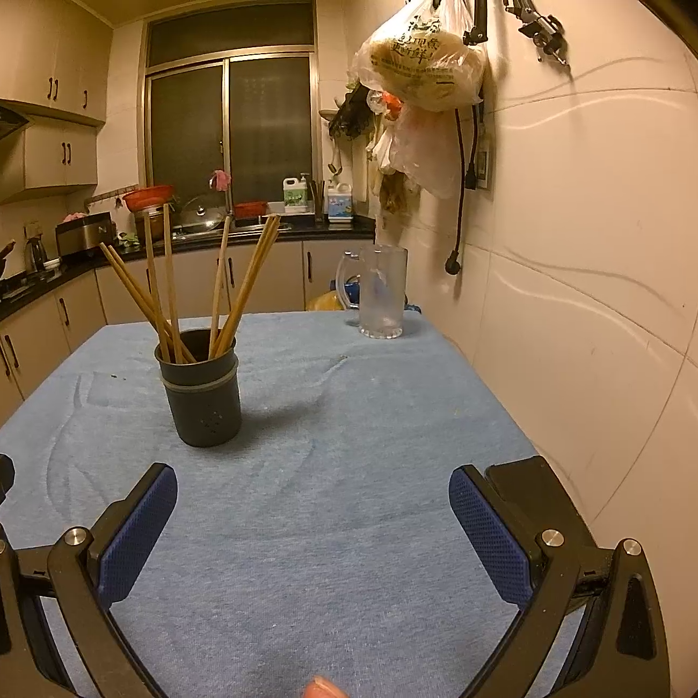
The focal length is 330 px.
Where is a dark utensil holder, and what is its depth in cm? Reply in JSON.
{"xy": [204, 398], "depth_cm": 29.8}
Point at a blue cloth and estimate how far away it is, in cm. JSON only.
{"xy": [314, 546], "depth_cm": 22.7}
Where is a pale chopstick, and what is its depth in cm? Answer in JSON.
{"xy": [212, 337], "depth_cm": 32.9}
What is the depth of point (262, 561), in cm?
21.4
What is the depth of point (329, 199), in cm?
170.3
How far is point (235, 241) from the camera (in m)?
1.413
